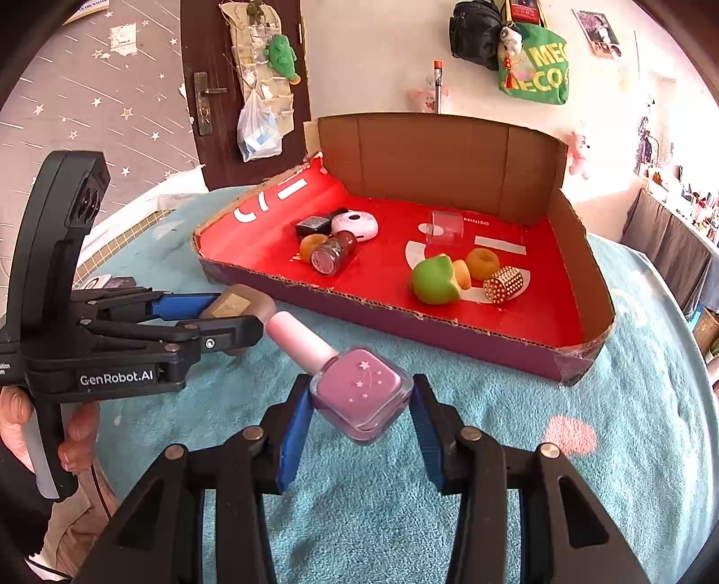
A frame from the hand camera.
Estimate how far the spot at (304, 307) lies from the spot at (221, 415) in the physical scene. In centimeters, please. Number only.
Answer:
11.4
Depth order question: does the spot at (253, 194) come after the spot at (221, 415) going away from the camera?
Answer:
Yes
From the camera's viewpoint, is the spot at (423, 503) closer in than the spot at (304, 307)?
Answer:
Yes
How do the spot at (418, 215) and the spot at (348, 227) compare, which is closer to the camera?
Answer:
spot at (348, 227)
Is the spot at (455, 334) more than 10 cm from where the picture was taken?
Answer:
Yes
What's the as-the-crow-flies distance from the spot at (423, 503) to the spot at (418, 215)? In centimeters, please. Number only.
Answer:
33.1
